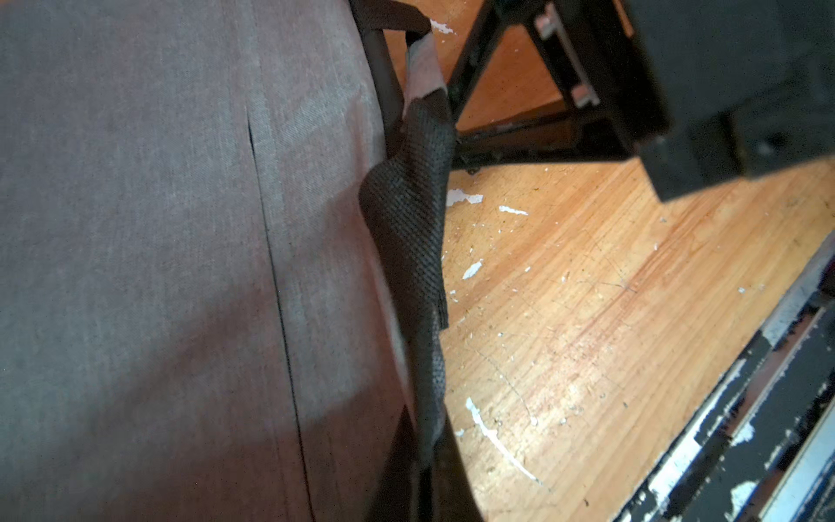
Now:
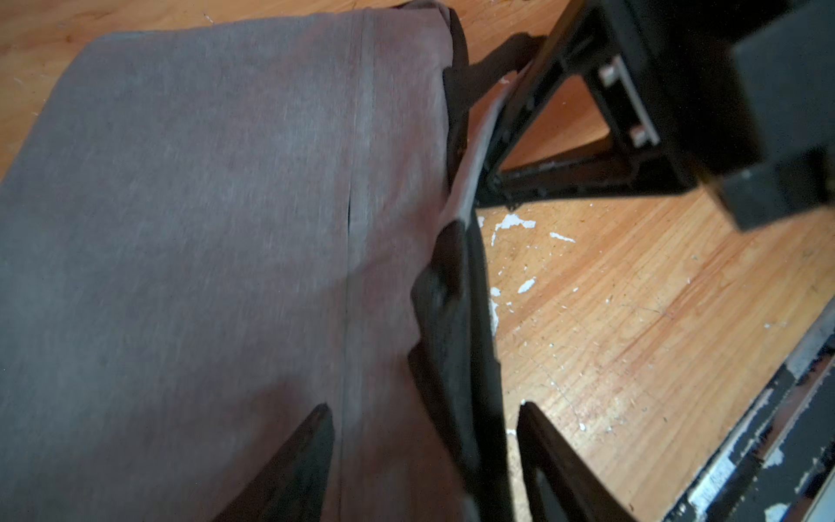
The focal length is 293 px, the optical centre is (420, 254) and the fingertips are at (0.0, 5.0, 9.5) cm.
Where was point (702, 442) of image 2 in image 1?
[665, 425]
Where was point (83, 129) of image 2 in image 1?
out of view
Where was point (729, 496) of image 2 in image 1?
[694, 479]
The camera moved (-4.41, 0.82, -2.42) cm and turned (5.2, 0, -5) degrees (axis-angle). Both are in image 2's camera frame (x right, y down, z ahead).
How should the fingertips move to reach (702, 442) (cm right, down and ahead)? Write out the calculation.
Same point in image 1: (665, 425)
Lens distortion: small
Corrected for the turn = (665, 425) rotated by (-5.2, 0, 5) degrees = (663, 485)
Parallax in y = 485 − 442 = 43 px
Pixels from centre = 485 − 254 = 231 px
Depth = (focal length × move down − pixels from centre × move ahead) ÷ parallax = (293 × 0.82 − 231 × (-2.42)) ÷ 43 = (240.26 − (-559.02)) ÷ 43 = 799.28 ÷ 43 = 18.6 cm
Right of the camera ≈ 18.0 cm
Down from the camera ≈ 11.3 cm
From the fingertips = (right, down, depth) − fingertips = (18.0, 11.3, 18.6) − (0.0, 5.0, 9.5) = (18.0, 6.3, 9.1) cm
Between the fingers? no
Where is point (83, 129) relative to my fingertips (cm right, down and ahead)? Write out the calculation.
Same point in image 1: out of view, so can't triangulate
Depth ≈ 17.7 cm
Right of the camera ≈ -20.5 cm
Down from the camera ≈ -7.1 cm
From the fingertips = (right, down, depth) − fingertips = (-20.5, -7.1, 17.7) − (0.0, 5.0, 9.5) = (-20.5, -12.1, 8.2) cm
Between the fingers? no
